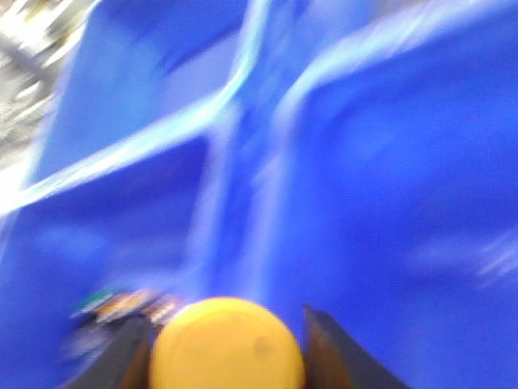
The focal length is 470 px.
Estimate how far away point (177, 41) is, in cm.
68.1
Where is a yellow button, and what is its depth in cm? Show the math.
Location: (227, 375)
Opposite edges: (149, 380), (304, 380)
Apparent size = 304 - 149 = 155 px
Real size ~ 3.4 cm
Depth = focal length * real size / apparent size = 470 * 3.4 / 155 = 10.3 cm
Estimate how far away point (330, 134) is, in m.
0.286
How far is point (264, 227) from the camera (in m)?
0.258
